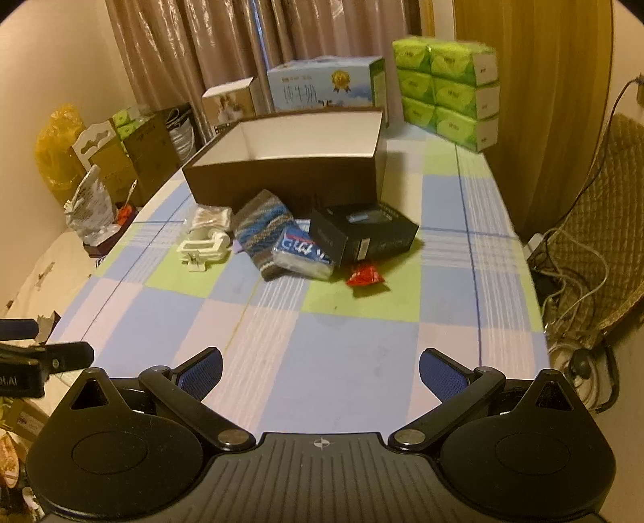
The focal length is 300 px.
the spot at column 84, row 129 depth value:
44.0 inches
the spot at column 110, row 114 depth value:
57.2 inches
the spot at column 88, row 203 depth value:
39.9 inches
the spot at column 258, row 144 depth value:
26.1 inches
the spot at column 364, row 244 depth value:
14.1 inches
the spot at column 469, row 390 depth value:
2.9 inches
